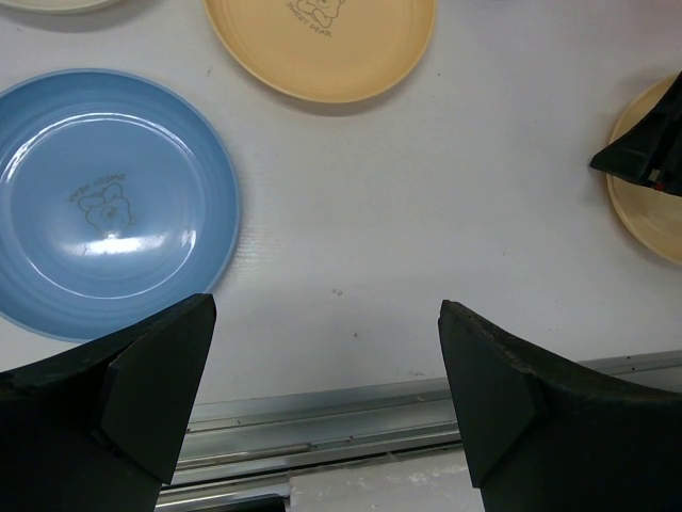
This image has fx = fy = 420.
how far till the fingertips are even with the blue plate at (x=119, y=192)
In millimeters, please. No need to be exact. 159mm
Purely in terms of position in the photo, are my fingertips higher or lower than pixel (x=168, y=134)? lower
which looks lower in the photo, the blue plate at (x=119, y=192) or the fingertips the fingertips
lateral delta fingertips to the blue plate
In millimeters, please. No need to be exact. left 165mm
